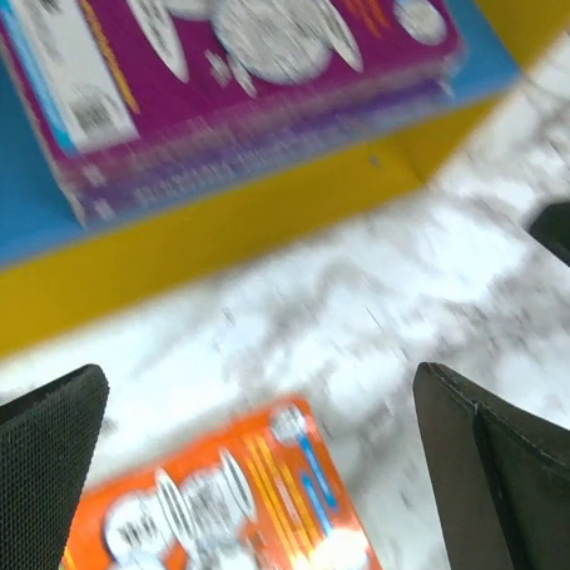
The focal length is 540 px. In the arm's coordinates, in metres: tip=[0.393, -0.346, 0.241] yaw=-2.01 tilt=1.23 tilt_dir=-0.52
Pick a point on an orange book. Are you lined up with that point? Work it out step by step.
Orange book: at (227, 525)
Going straight down, the gripper lands at: (196, 446)
Gap right in the picture ≈ 0.020 m
Gap up in the picture ≈ -0.045 m
Picture right, in the arm's axes = (cos(yaw), sin(yaw)) = (cos(-2.01), sin(-2.01)) = (-0.425, -0.905)
Picture up, in the arm's axes = (-sin(yaw), cos(yaw)) = (0.905, -0.425)
Move = gap right × picture right + gap up × picture up = 0.020 × (-0.425, -0.905) + (-0.045) × (0.905, -0.425) = (-0.049, 0.001) m
Target = tip + move = (0.393, -0.346) + (-0.049, 0.001) = (0.344, -0.345) m
Length of the move = √((-0.049)² + 0.001²) = 0.049 m
Lined up (within 0.02 m)? 0.049 ≥ 0.02, so no
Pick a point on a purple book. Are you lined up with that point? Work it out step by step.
Purple book: at (157, 80)
Going straight down, the gripper lands at: (196, 446)
Gap right in the picture ≈ -0.036 m
Gap up in the picture ≈ 0.123 m
Picture right, in the arm's axes = (cos(yaw), sin(yaw)) = (cos(-2.01), sin(-2.01)) = (-0.425, -0.905)
Picture up, in the arm's axes = (-sin(yaw), cos(yaw)) = (0.905, -0.425)
Move = gap right × picture right + gap up × picture up = -0.036 × (-0.425, -0.905) + 0.123 × (0.905, -0.425) = (0.127, -0.020) m
Target = tip + move = (0.393, -0.346) + (0.127, -0.020) = (0.520, -0.366) m
Length of the move = √(0.127² + (-0.020)²) = 0.129 m
Lined up (within 0.02 m)? 0.129 ≥ 0.02, so no
